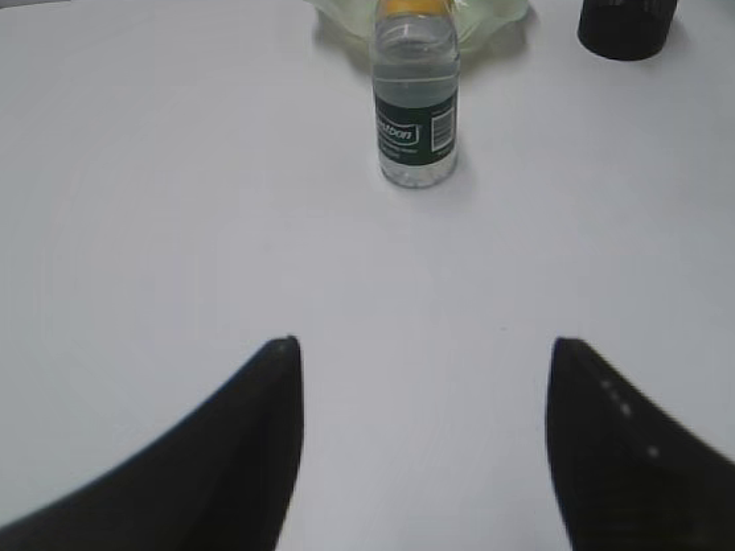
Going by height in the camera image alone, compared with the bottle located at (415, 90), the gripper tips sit lower.
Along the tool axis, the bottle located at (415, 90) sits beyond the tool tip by 31 cm.
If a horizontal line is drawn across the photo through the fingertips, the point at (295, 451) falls below it.
